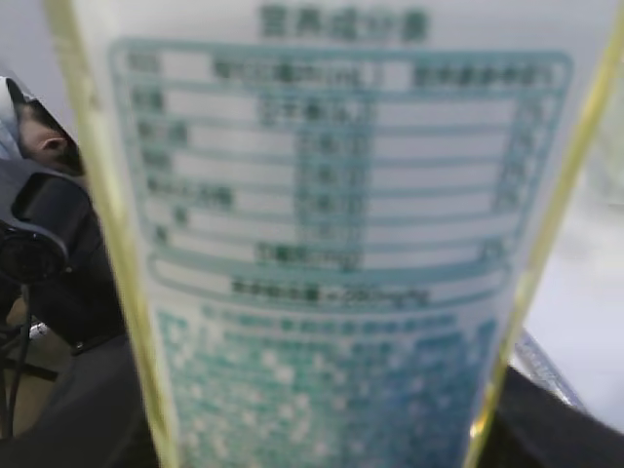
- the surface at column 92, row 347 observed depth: 19.9 inches
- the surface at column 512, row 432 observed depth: 2.6 inches
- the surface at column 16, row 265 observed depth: 16.7 inches
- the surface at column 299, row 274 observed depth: 1.8 inches
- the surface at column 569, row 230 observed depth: 15.9 inches
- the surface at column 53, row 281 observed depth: 18.0 inches
